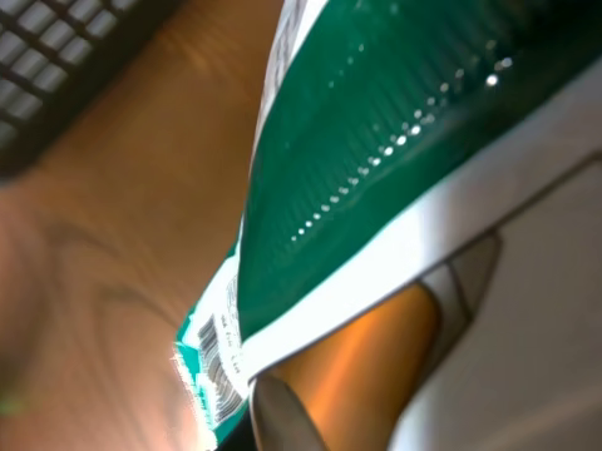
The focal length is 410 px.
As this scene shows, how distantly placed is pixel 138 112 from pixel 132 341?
0.755ft

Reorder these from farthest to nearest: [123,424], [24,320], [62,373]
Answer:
[24,320]
[62,373]
[123,424]

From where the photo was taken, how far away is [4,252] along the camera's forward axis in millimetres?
431

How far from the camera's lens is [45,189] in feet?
1.433

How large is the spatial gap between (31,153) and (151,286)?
0.211 m

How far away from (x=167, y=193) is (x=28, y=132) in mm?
162

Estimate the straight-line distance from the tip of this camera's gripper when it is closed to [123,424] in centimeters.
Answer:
29.9

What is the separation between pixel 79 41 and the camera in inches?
15.30

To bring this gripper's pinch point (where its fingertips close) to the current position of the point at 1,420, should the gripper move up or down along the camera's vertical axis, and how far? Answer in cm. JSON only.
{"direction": "down", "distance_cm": 13.7}

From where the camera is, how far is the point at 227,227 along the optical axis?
348 millimetres

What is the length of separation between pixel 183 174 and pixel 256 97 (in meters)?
0.099

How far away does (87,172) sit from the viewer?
0.424 meters

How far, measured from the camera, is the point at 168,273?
0.354 m

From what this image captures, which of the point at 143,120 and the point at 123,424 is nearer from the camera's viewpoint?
the point at 123,424

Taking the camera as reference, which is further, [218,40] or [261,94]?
[218,40]

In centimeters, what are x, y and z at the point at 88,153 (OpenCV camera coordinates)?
(-22.0, -7.5, 43.1)

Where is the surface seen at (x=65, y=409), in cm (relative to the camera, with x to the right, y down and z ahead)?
(-19.7, 15.5, 34.9)

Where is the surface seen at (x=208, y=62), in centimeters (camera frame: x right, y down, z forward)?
(-9.3, -16.5, 41.4)

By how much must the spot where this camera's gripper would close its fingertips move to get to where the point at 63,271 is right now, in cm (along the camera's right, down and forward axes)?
(-23.0, 0.9, 30.1)

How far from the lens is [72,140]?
17.54 inches

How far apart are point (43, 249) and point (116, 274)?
0.327 ft

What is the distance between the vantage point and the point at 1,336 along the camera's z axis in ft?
1.304

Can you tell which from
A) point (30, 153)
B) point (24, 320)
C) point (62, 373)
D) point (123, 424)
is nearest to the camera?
point (123, 424)

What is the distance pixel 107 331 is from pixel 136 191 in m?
0.130

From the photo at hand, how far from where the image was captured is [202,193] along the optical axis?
367 mm
